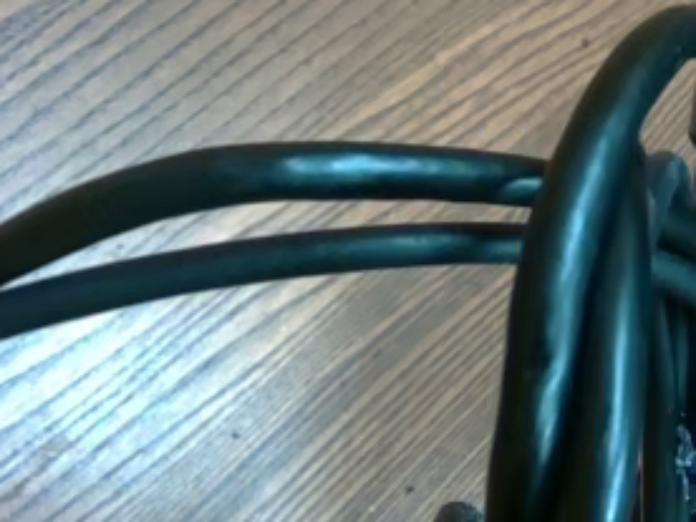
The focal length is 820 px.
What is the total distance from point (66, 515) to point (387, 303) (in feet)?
0.417

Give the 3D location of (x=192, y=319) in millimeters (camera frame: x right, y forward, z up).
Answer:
(-52, 302, -20)

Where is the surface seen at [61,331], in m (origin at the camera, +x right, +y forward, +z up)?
(-0.089, 0.289, -0.023)

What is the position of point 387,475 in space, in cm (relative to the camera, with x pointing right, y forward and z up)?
(1.5, 30.4, -7.8)

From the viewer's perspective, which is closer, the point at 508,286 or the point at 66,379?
the point at 66,379

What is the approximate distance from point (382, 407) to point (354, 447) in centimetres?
1.8

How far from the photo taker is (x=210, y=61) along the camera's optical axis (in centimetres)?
33.1

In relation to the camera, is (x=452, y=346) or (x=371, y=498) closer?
(x=371, y=498)

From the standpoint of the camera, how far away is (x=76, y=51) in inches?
12.52

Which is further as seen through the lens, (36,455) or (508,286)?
(508,286)

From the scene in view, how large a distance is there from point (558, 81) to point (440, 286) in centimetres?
12.4

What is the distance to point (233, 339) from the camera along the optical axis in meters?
0.303

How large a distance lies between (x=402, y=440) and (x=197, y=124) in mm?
140

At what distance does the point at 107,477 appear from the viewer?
28.0cm

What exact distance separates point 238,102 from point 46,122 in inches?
2.58

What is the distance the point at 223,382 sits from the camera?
29.8 cm

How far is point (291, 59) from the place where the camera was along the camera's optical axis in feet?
1.122

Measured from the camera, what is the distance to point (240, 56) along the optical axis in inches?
13.20

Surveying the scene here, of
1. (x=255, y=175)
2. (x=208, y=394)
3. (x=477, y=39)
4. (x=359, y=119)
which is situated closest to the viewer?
(x=255, y=175)

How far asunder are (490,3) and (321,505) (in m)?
0.236

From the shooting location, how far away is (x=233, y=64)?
0.334 m

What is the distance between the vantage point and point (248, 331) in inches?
12.02

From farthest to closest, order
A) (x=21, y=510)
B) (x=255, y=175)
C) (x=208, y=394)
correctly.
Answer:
(x=208, y=394), (x=21, y=510), (x=255, y=175)
